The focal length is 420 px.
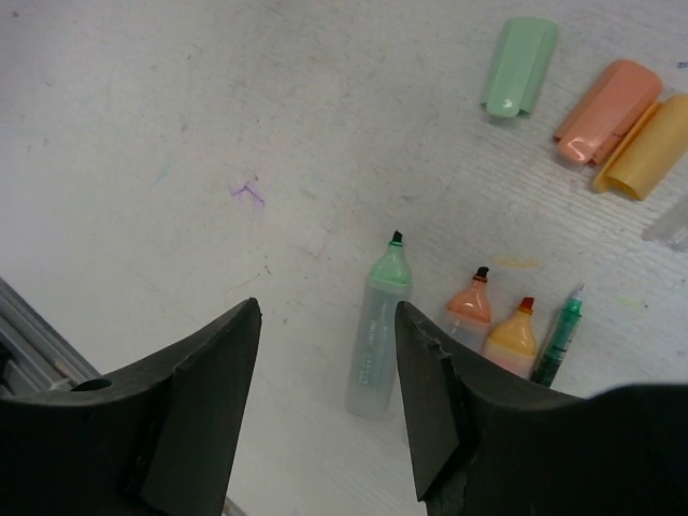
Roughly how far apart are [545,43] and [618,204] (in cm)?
7.8

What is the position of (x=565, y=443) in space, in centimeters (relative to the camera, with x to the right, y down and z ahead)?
(2.4, 1.9, 4.5)

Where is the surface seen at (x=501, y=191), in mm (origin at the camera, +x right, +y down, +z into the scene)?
(77, -36, 206)

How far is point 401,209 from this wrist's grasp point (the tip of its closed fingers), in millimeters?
97

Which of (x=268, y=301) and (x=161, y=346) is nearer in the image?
(x=268, y=301)

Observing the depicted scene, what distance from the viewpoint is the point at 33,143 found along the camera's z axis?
1.109 ft

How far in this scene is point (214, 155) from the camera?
0.27 m

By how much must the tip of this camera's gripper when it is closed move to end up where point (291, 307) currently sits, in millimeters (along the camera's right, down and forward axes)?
(-26, 10, 107)

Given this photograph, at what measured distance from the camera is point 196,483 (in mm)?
90

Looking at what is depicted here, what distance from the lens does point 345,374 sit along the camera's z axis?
246 millimetres

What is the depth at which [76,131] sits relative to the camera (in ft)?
1.04

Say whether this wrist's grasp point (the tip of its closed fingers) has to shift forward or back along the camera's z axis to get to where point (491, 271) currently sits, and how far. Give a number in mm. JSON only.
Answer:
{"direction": "forward", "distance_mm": 61}

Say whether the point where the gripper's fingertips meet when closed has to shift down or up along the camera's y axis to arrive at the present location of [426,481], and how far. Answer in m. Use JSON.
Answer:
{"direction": "down", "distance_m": 0.035}

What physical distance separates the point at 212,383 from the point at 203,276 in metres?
0.19

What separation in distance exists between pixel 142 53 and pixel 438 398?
12.13 inches

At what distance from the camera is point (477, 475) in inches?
2.53

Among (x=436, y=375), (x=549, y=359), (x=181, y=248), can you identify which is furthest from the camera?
(x=181, y=248)

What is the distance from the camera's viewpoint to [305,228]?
24.9cm

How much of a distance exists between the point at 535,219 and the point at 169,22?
26.1 centimetres

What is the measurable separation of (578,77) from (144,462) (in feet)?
0.72

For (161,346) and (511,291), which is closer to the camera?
(511,291)

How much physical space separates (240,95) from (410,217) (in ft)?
0.43

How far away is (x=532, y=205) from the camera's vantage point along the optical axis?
201mm

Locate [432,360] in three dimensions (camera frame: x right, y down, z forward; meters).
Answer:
(0.020, 0.021, 0.093)

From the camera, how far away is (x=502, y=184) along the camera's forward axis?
205 mm

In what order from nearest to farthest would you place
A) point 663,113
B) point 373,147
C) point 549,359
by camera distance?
point 663,113, point 549,359, point 373,147

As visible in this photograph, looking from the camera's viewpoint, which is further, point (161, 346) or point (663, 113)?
point (161, 346)
